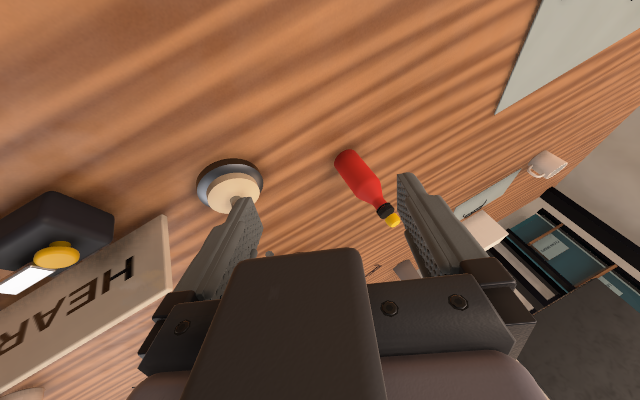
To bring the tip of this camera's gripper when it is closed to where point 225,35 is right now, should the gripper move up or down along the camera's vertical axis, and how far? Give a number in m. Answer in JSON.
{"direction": "up", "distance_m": 0.175}

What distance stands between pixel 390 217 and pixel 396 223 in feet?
0.049

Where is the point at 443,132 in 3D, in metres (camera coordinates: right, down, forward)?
(0.298, -0.163, 0.564)

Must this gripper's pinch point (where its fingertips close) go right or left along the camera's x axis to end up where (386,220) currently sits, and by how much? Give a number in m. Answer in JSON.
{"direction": "right", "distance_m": 0.105}

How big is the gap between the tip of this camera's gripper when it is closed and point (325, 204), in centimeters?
41.1

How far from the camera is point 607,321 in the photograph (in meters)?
0.999

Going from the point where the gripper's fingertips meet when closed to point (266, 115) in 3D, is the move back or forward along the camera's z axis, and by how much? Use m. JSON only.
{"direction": "forward", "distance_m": 0.175}

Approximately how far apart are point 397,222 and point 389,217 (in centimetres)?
1.5

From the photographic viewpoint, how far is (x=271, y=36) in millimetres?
265

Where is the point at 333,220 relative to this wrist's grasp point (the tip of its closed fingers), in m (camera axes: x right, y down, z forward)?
(0.034, 0.055, 0.488)

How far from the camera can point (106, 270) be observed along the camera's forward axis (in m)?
0.344

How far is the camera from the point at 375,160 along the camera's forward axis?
1.727 ft

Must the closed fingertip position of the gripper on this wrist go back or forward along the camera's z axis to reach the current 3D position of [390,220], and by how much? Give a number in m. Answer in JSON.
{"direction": "forward", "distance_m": 0.217}

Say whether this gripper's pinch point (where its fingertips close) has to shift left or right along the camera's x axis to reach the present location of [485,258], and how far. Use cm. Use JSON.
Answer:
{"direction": "right", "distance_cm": 5.4}

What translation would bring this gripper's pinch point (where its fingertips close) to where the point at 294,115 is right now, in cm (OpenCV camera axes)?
(-4.2, -12.9, 19.4)

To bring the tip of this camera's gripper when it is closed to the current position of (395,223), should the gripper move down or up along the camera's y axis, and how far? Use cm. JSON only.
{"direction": "down", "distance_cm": 3.6}

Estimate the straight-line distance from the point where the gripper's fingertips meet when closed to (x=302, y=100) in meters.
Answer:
0.235

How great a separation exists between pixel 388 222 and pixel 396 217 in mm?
15

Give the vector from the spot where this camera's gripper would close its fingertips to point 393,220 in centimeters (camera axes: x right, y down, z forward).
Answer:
(11.4, 3.1, 21.5)

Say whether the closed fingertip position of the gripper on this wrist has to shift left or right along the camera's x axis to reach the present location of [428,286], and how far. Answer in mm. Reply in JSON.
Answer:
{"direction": "right", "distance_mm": 28}
